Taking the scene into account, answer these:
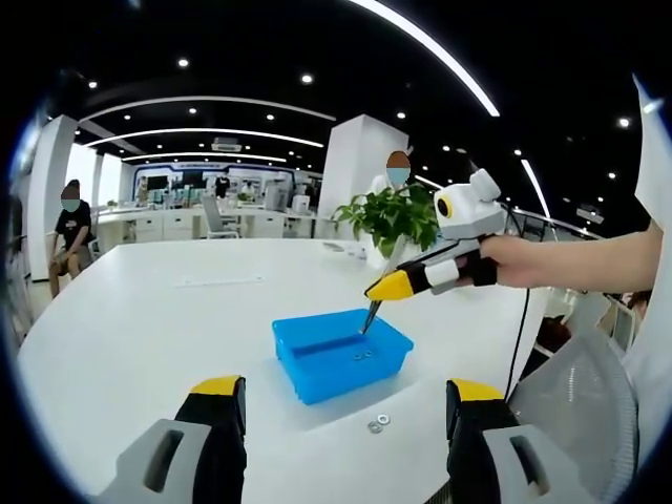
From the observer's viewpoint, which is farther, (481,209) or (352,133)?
(352,133)

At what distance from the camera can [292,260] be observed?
0.784 metres

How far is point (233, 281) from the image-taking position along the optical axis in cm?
52.0

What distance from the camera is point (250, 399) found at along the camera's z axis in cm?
21.2

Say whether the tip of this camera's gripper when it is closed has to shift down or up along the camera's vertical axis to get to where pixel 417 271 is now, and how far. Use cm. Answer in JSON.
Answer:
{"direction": "up", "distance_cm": 6.1}

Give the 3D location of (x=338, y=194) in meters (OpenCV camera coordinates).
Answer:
(-0.149, -1.195, 3.185)

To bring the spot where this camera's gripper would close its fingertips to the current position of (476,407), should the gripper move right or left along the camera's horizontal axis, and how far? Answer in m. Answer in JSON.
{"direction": "right", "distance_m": 0.052}

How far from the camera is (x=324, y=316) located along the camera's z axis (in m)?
0.334

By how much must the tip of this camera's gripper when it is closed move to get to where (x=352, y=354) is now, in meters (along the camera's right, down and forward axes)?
(0.002, 0.068, 0.217)

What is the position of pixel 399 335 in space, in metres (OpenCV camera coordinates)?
(0.076, 0.091, 0.313)

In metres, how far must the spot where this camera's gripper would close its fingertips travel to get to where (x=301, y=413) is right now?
0.150

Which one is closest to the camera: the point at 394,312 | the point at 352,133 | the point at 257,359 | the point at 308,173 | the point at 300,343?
the point at 257,359

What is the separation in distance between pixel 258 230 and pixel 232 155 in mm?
3400

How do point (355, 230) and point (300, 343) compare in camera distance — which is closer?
point (300, 343)

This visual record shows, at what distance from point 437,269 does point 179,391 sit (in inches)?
13.10

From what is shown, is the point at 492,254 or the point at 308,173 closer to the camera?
the point at 492,254

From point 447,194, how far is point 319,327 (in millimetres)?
257

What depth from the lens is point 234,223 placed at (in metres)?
2.426

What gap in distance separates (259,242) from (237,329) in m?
0.750

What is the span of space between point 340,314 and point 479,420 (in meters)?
0.294

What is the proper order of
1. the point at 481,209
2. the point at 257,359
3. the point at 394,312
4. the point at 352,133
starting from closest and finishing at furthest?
the point at 481,209 → the point at 257,359 → the point at 394,312 → the point at 352,133

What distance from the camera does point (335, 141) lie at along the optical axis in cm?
327.2

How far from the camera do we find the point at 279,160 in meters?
4.646

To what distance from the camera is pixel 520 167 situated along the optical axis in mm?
2814

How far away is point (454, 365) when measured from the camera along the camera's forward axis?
1.075 feet

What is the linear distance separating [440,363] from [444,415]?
0.383 ft

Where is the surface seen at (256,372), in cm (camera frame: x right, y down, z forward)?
(-12.3, 13.2, 25.8)
